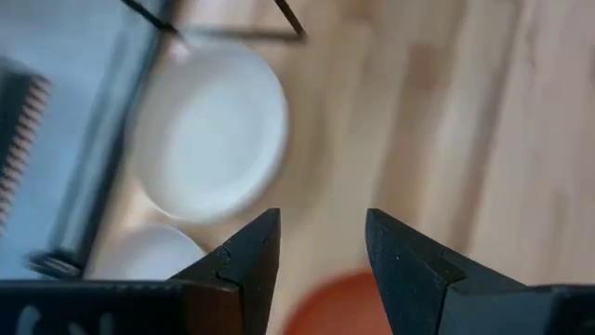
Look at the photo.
- what is distance of pixel 53,44 to the camera
(Unit: m) Round it.
- 0.48 m
- Pixel 68,98 closer than pixel 350,239?
- no
- How far does the camera sit from pixel 515,207? (Unit: m) Round it.
- 0.24 m
- Say which is more distant from the camera: pixel 429,102 or pixel 57,49.
- pixel 57,49
- Now find how far pixel 219,126 is from pixel 53,44. (Unit: m) Round it.
- 0.36 m
